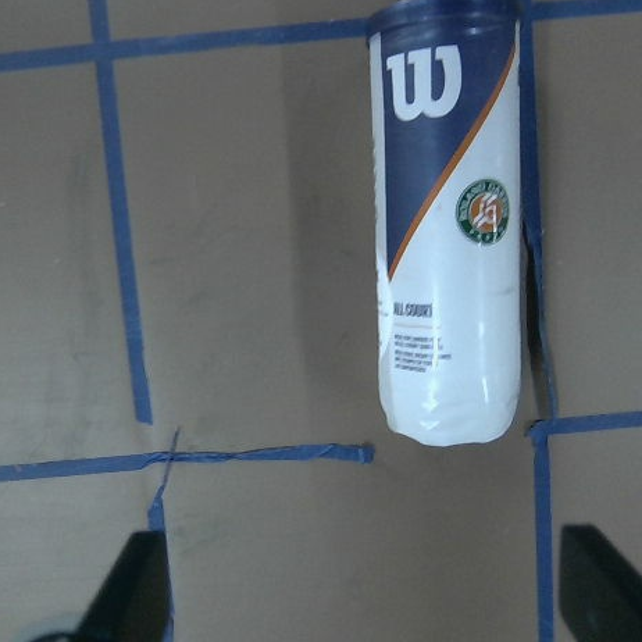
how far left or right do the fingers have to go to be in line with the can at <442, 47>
0.047 m to the right
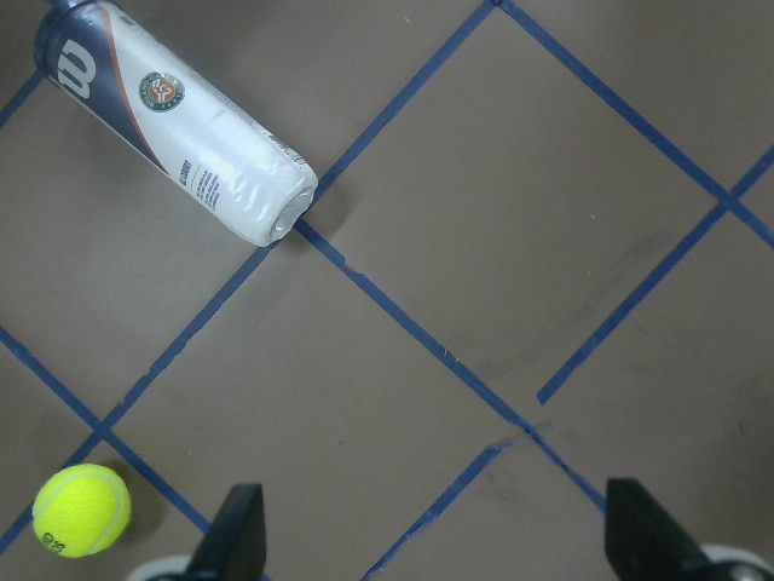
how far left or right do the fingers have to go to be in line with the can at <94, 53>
0.216 m to the left
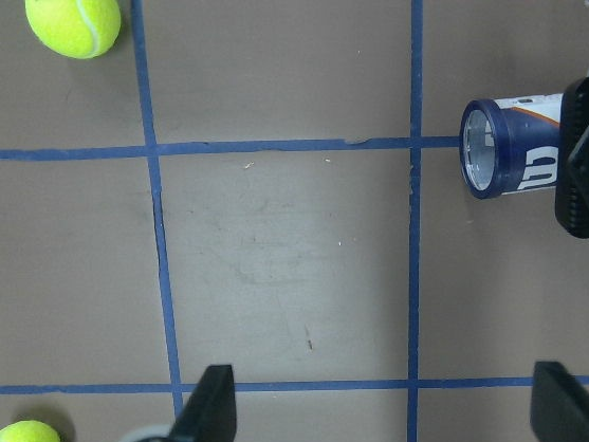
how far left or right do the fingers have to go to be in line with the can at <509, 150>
0.104 m to the right
